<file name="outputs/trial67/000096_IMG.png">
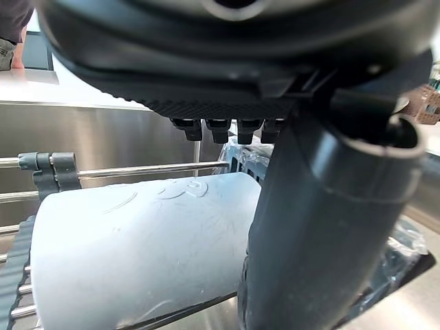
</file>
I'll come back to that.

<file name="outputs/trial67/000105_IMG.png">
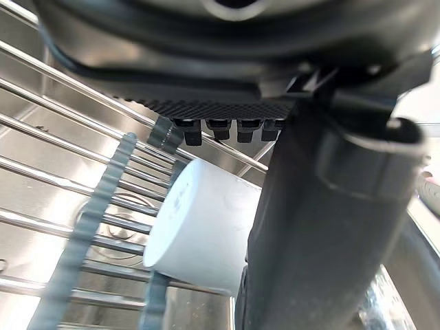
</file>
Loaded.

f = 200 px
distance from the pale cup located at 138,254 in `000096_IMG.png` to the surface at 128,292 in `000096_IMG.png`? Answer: Approx. 0.017 m.
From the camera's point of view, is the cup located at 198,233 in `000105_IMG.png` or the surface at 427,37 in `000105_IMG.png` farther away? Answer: The cup located at 198,233 in `000105_IMG.png`.
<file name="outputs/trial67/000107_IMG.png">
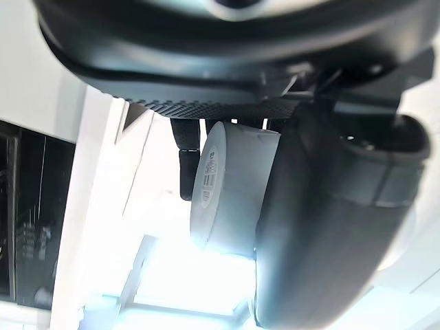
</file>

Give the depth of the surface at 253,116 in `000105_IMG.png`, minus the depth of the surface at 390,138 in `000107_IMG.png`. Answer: 0.029 m.
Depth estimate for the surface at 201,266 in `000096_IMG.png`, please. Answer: Approx. 0.106 m.
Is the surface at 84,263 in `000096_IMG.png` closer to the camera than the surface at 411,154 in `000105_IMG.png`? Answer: No.
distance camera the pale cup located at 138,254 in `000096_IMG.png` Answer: Approx. 0.099 m.
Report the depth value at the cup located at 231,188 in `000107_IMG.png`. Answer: Approx. 0.080 m.
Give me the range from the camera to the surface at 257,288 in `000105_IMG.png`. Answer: Approx. 0.072 m.
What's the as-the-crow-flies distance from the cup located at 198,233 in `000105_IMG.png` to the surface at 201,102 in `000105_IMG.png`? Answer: Approx. 0.071 m.
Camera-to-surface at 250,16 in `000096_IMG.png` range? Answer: Approx. 0.038 m.
